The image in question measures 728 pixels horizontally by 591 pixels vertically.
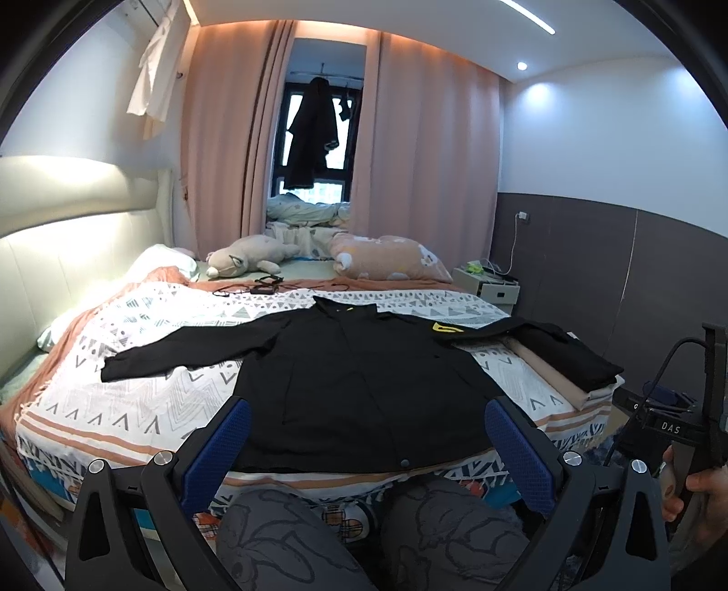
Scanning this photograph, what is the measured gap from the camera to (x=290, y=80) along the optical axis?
209.9 centimetres

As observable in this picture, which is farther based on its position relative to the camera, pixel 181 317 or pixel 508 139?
pixel 508 139

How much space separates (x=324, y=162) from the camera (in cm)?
226.2

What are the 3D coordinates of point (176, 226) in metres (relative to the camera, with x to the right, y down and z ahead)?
(-1.390, -0.652, 1.639)

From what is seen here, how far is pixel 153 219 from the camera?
1.377 m

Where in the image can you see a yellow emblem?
[448, 328]

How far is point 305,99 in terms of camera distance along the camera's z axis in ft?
5.862

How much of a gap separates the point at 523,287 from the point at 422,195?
1100 millimetres

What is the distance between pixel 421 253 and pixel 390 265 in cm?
22.0

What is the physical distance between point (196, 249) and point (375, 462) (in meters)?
1.940

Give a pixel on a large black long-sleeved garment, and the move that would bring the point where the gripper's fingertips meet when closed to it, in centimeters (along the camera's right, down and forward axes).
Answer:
(355, 387), offset (-2.2, 11.8, 44.9)

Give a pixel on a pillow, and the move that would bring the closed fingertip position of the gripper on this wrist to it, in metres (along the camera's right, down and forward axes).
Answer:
(387,257), offset (0.120, -0.358, 1.400)

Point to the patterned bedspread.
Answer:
(152,402)

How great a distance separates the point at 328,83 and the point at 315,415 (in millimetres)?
2715

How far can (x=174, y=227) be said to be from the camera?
1.646m

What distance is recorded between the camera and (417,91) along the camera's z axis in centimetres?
163.7

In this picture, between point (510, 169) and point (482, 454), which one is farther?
point (510, 169)

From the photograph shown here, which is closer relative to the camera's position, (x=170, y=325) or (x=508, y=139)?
(x=170, y=325)

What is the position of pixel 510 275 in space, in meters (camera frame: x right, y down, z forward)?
(1.160, -0.318, 2.022)

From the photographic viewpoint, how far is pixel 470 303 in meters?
1.274

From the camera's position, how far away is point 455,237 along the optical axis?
2184 mm
